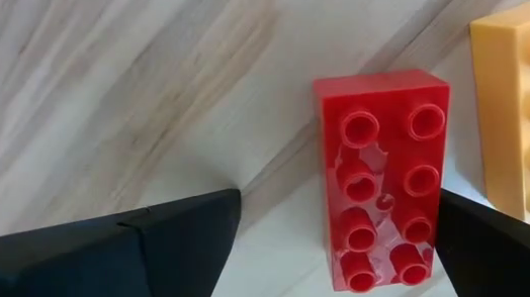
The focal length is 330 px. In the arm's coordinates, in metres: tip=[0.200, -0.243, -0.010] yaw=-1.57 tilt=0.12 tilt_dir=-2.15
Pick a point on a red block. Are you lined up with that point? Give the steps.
Red block: at (384, 180)
Spot straight below the gripper: (326, 203)
Gap right in the picture ≈ 0.013 m
Gap up in the picture ≈ 0.017 m
Picture right, in the arm's axes = (cos(yaw), sin(yaw)) = (cos(-1.57), sin(-1.57)) = (0.001, -1.000)
Picture up, in the arm's axes = (-sin(yaw), cos(yaw)) = (1.000, 0.001)
Move = gap right × picture right + gap up × picture up = 0.013 × (0.001, -1.000) + 0.017 × (1.000, 0.001) = (0.017, -0.013) m
New position = tip + move = (0.200, -0.243) + (0.017, -0.013) = (0.217, -0.256) m
Distance to move = √(0.017² + (-0.013)²) = 0.021 m
Lined up (within 0.02 m)? 0.021 ≥ 0.02, so no
